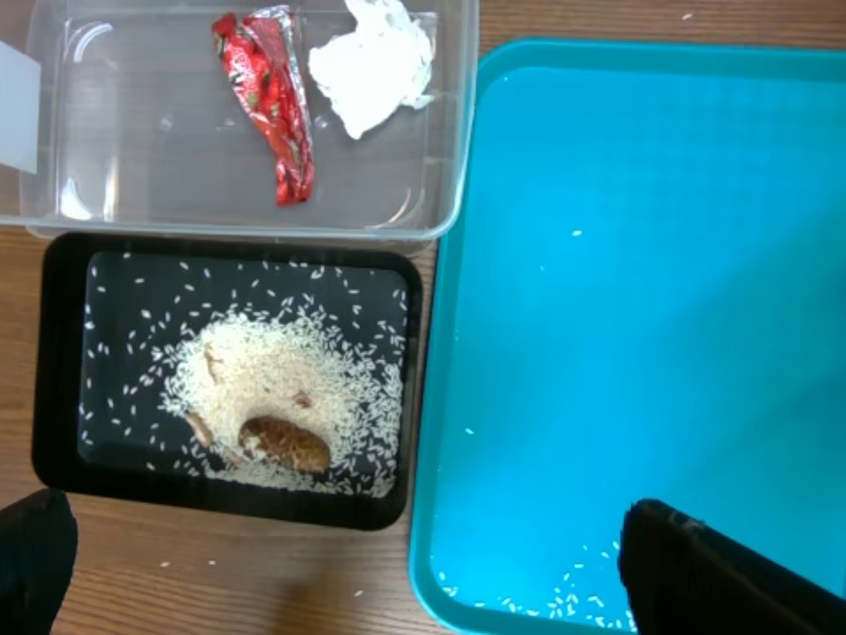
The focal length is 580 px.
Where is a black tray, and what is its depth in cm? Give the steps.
Location: (80, 466)
Edge pixels: (37, 369), (413, 392)
Apparent span = sqrt((413 - 37)^2 + (392 - 369)^2) = 377 px
Physical span: about 26.8 cm
Distance from the camera = focal length * physical span / apparent span = 580 * 26.8 / 377 = 41.2 cm
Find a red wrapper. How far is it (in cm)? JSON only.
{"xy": [252, 41], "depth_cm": 39.0}
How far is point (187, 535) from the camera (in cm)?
43.6
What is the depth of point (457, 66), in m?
0.312
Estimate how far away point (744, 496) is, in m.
0.385
